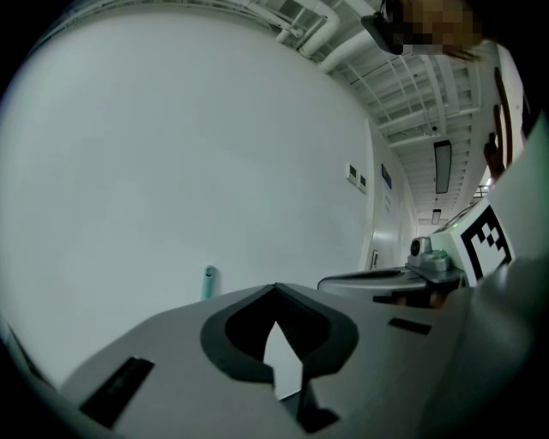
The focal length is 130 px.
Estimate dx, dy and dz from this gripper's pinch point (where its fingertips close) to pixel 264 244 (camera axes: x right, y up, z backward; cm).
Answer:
(-3.5, -1.6, -24.1)

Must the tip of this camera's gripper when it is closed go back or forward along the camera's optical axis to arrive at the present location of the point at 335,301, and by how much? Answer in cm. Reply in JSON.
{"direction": "back", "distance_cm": 4.5}

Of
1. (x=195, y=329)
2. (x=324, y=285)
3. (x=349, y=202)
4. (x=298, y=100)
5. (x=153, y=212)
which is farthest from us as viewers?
(x=349, y=202)

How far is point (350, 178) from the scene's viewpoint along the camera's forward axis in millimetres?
560

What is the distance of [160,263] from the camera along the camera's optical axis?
0.225 metres

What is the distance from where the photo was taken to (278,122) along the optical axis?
1.221 ft

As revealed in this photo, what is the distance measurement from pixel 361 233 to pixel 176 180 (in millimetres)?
817

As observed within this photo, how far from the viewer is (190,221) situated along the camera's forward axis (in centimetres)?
26.1

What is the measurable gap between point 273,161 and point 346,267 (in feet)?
1.870

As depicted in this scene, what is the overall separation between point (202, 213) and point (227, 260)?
12.9cm

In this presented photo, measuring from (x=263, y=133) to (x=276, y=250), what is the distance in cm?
35.5

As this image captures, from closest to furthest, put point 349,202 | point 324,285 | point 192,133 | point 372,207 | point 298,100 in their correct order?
point 324,285, point 192,133, point 298,100, point 349,202, point 372,207

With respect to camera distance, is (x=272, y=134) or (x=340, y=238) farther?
(x=340, y=238)

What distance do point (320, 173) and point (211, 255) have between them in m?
0.454

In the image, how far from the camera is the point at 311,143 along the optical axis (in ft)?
1.457

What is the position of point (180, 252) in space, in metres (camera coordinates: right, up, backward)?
(-0.211, -0.074, -0.249)

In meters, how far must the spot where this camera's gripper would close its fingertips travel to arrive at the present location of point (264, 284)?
0.276

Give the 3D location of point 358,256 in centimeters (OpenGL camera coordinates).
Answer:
(46.6, -20.6, -62.6)

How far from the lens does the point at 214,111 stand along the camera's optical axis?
27.4 cm

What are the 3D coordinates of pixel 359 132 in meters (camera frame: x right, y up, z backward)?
(0.571, 0.586, -0.677)

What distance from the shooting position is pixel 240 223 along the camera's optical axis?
1.047ft

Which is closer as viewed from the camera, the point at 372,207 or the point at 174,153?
the point at 174,153

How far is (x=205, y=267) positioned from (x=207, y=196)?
0.166m

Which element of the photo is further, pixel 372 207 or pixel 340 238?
pixel 372 207

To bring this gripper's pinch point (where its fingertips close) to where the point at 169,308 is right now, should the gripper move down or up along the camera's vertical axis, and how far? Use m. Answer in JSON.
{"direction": "down", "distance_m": 0.163}

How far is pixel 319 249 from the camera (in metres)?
0.460

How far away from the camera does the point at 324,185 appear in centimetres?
47.4
